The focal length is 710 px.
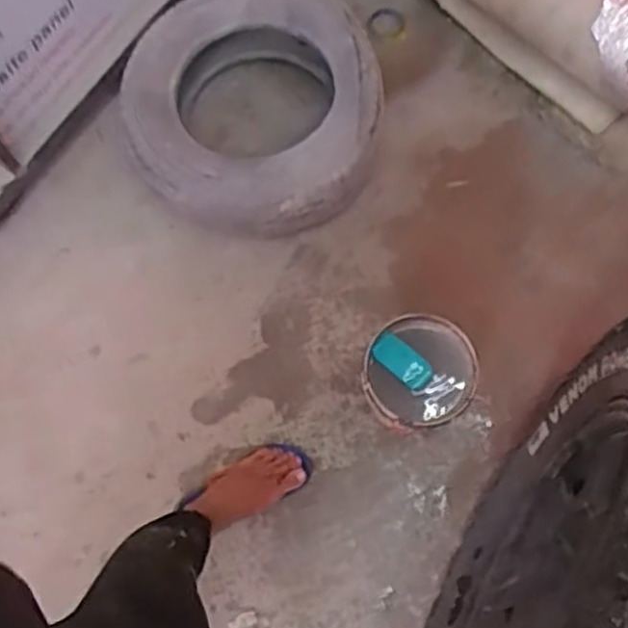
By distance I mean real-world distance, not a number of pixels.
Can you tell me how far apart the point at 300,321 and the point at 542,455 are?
1.912 feet

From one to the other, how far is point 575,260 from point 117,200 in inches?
40.80

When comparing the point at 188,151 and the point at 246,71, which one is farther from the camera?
the point at 246,71

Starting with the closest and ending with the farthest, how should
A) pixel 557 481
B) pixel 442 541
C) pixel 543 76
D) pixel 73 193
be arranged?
pixel 557 481 < pixel 442 541 < pixel 73 193 < pixel 543 76

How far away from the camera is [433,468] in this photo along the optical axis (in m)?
1.42

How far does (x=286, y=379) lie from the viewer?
1517 mm

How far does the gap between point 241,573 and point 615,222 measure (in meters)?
1.13

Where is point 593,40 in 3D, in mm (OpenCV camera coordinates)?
(616, -601, 1540)

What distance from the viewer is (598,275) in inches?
63.02

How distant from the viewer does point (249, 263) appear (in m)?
1.57

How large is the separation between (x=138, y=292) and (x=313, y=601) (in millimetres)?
733

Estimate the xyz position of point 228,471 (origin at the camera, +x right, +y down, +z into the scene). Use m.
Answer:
(-0.166, 0.307, 1.404)

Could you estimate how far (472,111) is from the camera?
170.3cm

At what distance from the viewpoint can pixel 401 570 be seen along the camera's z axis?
4.507ft

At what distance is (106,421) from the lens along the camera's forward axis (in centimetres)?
149.6

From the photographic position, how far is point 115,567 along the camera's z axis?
3.337 ft

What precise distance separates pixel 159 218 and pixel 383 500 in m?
0.76

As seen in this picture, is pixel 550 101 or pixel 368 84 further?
pixel 550 101

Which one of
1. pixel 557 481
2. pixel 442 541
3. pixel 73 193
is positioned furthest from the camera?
pixel 73 193

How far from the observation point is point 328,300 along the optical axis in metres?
1.56

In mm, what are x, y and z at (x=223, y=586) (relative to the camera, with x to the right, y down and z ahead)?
(-173, 525, 1395)

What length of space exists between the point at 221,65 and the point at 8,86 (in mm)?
475

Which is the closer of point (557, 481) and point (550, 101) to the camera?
point (557, 481)
